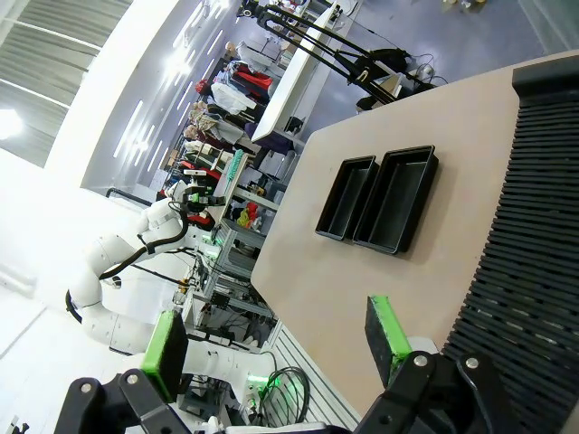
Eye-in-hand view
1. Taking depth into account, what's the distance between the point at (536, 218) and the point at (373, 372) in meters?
Straight-line distance, the point at (536, 218) to the point at (373, 372): 0.32 m.
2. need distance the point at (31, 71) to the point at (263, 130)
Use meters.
The distance of the point at (31, 71) from the point at (263, 130) is about 3.80 m.
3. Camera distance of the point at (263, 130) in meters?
The camera sees the point at (263, 130) at a depth of 2.18 m.
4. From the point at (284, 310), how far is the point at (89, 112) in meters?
The straight-line distance between the point at (284, 310) and the point at (89, 112) is 4.18 m.
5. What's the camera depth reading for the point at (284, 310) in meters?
The camera is separated from the point at (284, 310) by 0.81 m.
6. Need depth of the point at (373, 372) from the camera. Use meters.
Looking through the camera, the point at (373, 372) is about 0.45 m away.
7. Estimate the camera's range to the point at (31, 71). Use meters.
The distance between the lens and the point at (31, 71) is 3.11 m.
